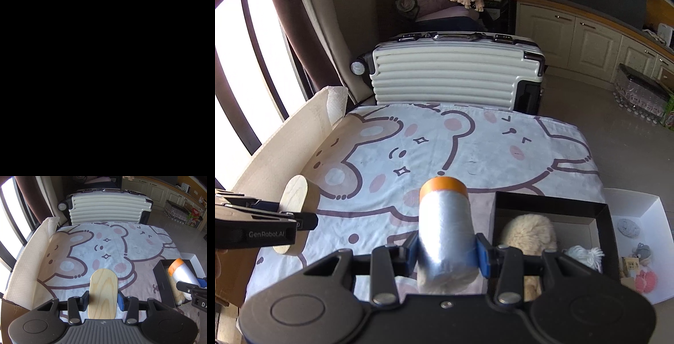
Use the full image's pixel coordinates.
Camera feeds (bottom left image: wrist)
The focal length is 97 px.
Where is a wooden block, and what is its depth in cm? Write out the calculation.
Pixel: (103, 292)
Edge pixels: (89, 293), (117, 294)
Size in pixels = √((117 - 89)² + (294 - 293)²) = 28 px
Physical size ≈ 4.0 cm
Distance from the camera = focal length × physical size / size in pixels = 97 × 4.0 / 28 = 13.9 cm
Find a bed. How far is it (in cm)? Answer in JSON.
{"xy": [116, 248], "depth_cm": 41.2}
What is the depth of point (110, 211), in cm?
46.6
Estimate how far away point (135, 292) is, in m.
0.308
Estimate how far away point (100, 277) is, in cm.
13.9
